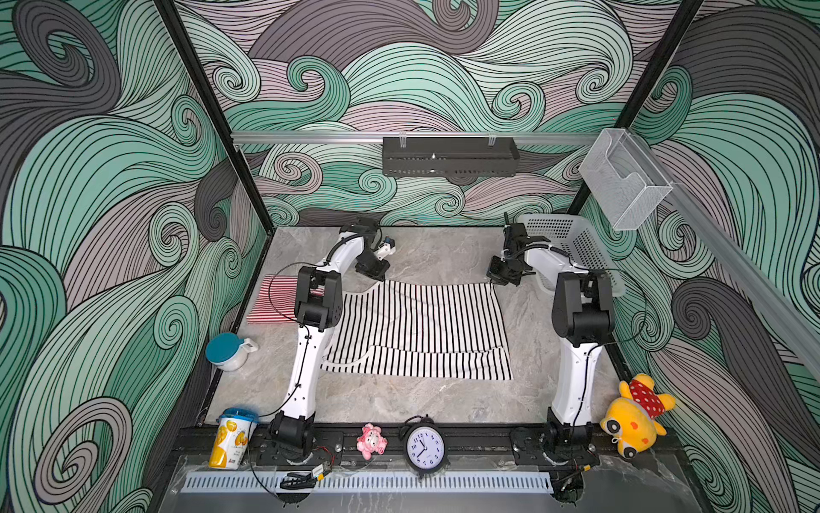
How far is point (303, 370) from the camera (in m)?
0.66
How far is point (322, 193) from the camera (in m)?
1.16
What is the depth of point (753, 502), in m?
0.60
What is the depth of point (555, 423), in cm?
66.9
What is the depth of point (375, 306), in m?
1.00
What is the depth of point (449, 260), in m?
1.14
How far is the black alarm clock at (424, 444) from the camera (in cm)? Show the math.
Actual size ~ 10.2 cm
Endpoints: (405, 453), (444, 434)
Size in pixels = sqrt((444 - 405)**2 + (453 - 434)**2) = 43 px
Focal length ~ 310 px
Distance = focal length * actual size / size in pixels = 310 * 10.2 / 43 = 73.5 cm
